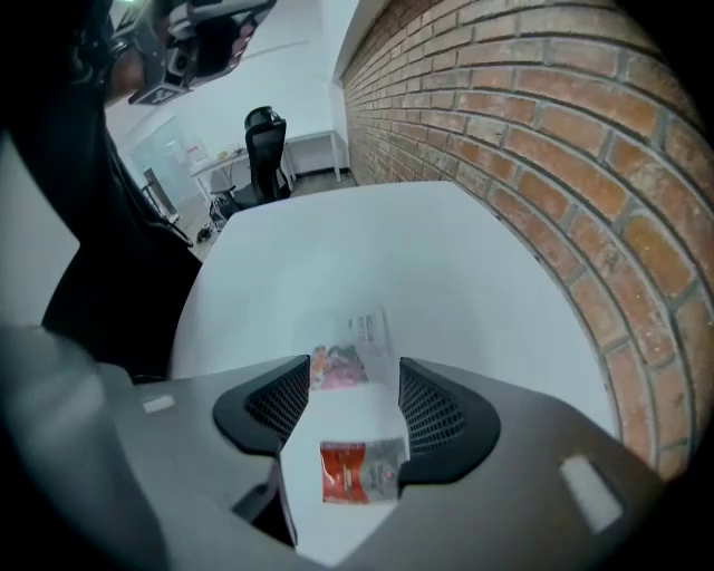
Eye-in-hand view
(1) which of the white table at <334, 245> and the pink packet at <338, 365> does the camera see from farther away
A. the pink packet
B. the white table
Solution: B
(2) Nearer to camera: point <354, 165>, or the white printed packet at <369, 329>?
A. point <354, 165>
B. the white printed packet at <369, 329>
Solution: B
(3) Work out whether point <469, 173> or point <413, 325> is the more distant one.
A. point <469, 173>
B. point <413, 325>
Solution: A
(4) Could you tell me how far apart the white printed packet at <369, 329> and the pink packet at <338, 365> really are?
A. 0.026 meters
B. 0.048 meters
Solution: B
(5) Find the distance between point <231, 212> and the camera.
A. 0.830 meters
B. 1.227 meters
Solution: B
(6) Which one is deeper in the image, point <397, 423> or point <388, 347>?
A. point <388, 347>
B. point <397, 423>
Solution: A
